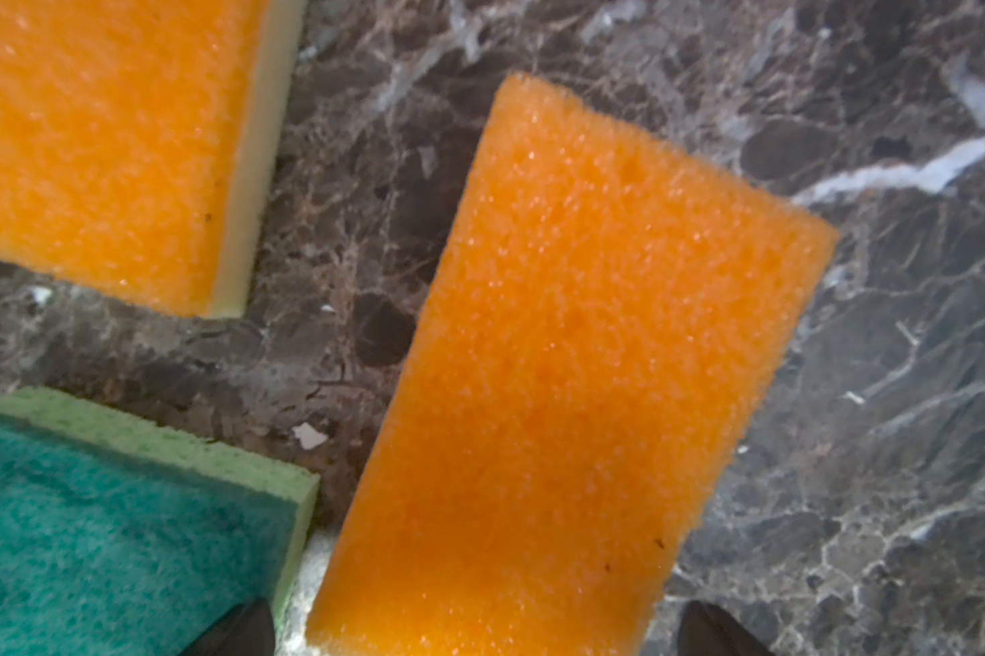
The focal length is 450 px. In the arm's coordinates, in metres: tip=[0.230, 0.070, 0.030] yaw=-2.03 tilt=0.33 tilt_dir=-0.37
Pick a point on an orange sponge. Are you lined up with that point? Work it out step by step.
Orange sponge: at (573, 406)
Spot straight below the gripper: (466, 628)
Offset right in the picture ≈ 0.020 m
Offset up in the picture ≈ 0.045 m
Picture right, in the arm's axes = (cos(yaw), sin(yaw)) = (cos(-2.03), sin(-2.03)) = (-0.443, -0.896)
Picture up, in the arm's axes = (-sin(yaw), cos(yaw)) = (0.896, -0.443)
Move = offset right × picture right + offset up × picture up = 0.020 × (-0.443, -0.896) + 0.045 × (0.896, -0.443) = (0.031, -0.038) m
New position = tip + move = (0.230, 0.070) + (0.031, -0.038) = (0.261, 0.032) m
Length of the move = √(0.031² + (-0.038)²) = 0.049 m
Lined up (within 0.02 m)? 0.049 ≥ 0.02, so no
